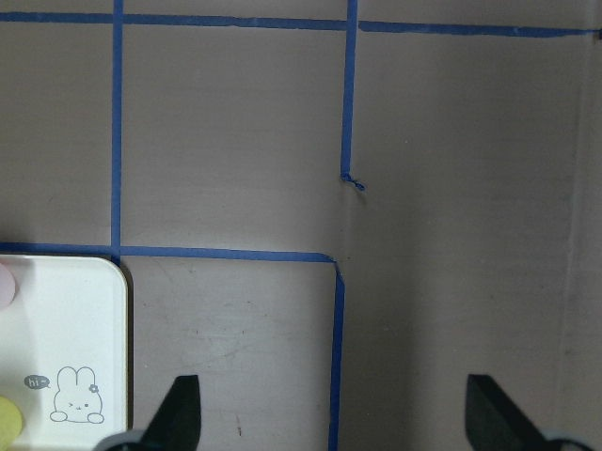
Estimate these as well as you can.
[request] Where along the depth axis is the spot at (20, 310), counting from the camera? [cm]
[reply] 46.9
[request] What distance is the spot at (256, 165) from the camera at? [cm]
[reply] 45.7
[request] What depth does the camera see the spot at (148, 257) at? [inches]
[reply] 18.3
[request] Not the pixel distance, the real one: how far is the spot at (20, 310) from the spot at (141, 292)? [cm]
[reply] 13.3
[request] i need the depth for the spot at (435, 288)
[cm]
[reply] 46.3
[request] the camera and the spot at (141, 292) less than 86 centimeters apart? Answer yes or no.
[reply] Yes.
